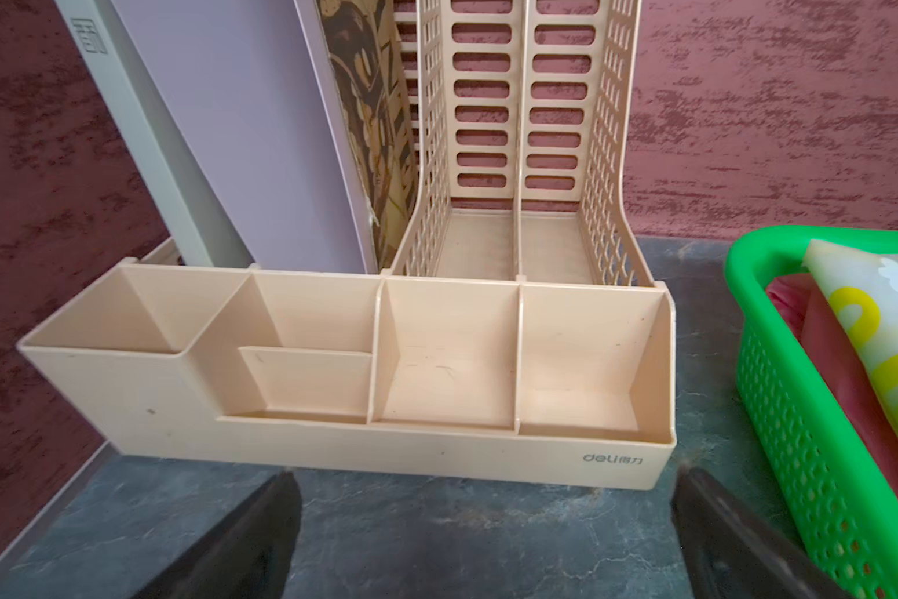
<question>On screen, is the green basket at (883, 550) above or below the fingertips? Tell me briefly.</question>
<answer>In the frame, the green basket at (883, 550) is below the fingertips.</answer>
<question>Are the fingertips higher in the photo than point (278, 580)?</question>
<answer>Yes.</answer>
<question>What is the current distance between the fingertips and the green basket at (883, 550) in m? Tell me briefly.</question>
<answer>Distance is 0.135 metres.</answer>
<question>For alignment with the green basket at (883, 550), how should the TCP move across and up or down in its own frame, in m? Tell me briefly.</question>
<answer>Shift 0.127 metres right and 0.044 metres down.</answer>
